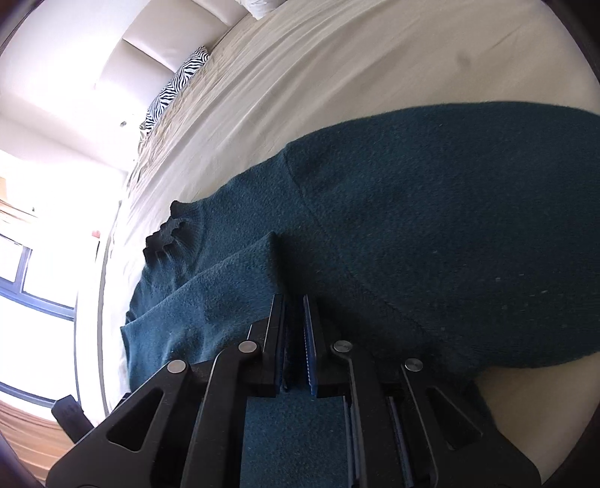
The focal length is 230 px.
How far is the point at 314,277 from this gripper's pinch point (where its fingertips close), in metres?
0.020

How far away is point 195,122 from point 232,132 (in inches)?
8.99

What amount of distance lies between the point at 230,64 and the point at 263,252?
2.023 feet

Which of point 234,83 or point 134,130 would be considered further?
point 134,130

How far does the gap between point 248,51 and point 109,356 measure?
0.888 metres

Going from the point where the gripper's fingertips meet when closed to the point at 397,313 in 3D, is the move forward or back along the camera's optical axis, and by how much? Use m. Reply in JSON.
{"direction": "back", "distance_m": 0.032}

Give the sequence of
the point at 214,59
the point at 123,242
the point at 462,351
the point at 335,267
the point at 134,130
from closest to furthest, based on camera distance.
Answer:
the point at 462,351 → the point at 335,267 → the point at 123,242 → the point at 214,59 → the point at 134,130

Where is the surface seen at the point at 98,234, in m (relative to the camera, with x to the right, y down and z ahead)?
(-2.065, -0.077, 1.813)

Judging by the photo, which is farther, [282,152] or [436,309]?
[282,152]

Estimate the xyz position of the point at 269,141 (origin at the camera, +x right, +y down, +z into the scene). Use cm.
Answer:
(-2.3, -9.7, 21.0)

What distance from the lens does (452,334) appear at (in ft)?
0.241

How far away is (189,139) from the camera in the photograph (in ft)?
1.319

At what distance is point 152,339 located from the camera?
0.227m

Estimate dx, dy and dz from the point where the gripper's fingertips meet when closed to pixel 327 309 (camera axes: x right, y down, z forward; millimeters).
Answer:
(18, 1, -7)

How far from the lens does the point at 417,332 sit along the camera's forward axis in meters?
0.087

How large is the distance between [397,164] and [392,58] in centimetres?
13.5

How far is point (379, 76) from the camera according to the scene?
0.491ft

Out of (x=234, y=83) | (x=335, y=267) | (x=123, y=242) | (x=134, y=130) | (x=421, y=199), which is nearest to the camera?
(x=421, y=199)

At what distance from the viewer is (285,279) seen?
0.144 metres

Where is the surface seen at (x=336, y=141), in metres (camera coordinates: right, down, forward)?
(0.028, -0.064, 0.138)

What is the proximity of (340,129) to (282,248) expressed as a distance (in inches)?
3.47

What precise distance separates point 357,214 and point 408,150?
0.046 meters

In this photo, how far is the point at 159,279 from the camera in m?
0.273

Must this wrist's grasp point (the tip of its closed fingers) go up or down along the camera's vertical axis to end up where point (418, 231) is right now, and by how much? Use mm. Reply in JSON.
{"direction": "up", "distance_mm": 41}

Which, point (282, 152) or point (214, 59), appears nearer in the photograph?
point (282, 152)

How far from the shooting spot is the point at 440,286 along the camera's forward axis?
0.084 metres

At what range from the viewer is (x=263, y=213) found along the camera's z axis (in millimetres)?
177
